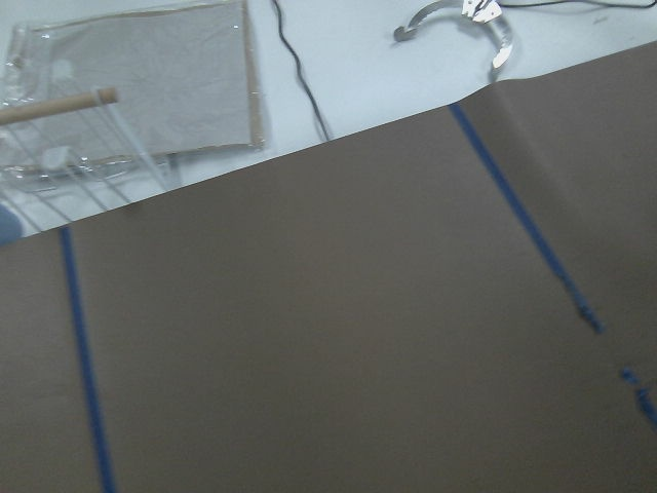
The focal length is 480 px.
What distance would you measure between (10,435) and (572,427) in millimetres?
445

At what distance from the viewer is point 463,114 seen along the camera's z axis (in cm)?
47.6

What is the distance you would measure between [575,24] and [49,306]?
676 mm

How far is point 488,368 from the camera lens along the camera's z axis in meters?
0.38

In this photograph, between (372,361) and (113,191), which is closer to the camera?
(372,361)

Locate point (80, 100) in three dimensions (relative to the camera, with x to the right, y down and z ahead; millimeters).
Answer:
(-235, -141, 451)

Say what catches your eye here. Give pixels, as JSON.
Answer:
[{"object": "clear plastic sleeve", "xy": [143, 73]}]

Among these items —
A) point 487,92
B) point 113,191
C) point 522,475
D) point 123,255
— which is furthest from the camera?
point 113,191

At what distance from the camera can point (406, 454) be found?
0.36m

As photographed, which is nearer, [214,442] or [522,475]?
[522,475]

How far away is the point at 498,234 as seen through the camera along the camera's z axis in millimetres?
421

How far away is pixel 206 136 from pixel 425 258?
29.3 cm

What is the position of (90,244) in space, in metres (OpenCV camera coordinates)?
(-0.226, -0.004, 0.453)

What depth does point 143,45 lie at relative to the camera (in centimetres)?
61.5

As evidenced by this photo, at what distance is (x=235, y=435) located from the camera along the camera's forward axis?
374mm

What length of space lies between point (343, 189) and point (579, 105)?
248 millimetres

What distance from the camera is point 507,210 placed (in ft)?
1.41

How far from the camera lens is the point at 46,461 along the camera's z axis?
38.0 cm
